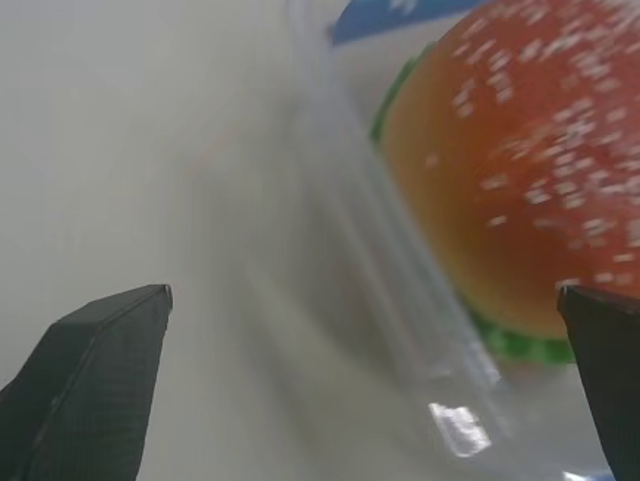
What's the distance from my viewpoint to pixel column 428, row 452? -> Around 0.15 m.
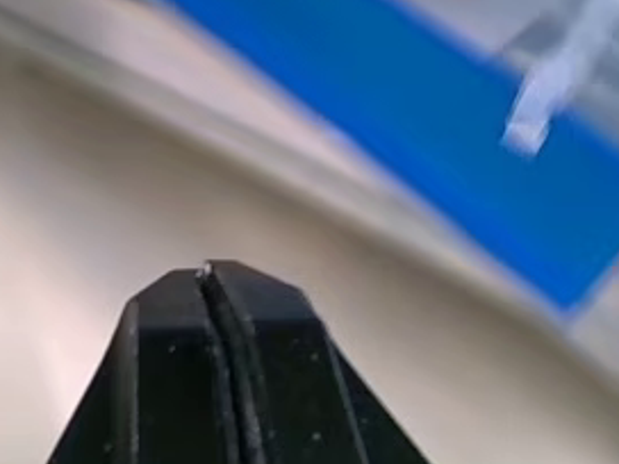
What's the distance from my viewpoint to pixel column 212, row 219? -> Around 0.20 m.
